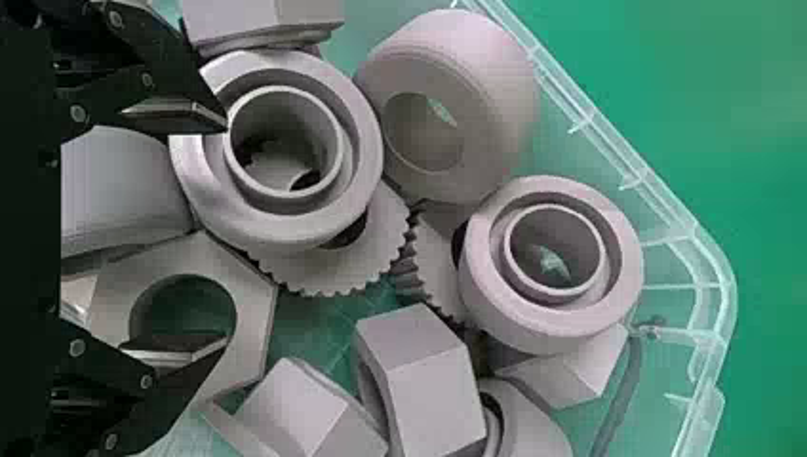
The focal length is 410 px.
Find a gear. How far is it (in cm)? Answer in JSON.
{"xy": [328, 271], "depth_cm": 24.7}
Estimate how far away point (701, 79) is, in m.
0.53
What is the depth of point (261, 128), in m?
0.23
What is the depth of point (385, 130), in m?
0.24
